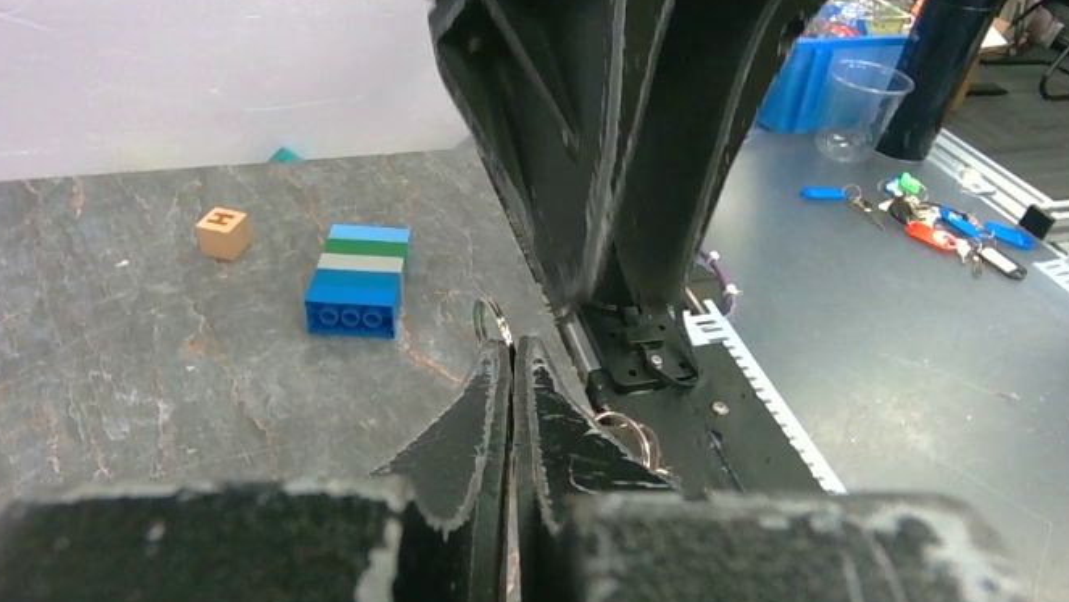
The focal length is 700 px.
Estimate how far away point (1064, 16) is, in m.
3.300
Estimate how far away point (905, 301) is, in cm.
59.3
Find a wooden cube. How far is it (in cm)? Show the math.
Location: (223, 234)
Opposite edges: (204, 253), (244, 213)
Apparent size = √((244 - 204)² + (253 - 213)²) = 57 px
Physical size ≈ 4.5 cm
Depth = focal length × physical size / apparent size = 700 × 4.5 / 57 = 55.3 cm
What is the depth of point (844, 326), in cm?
56.1
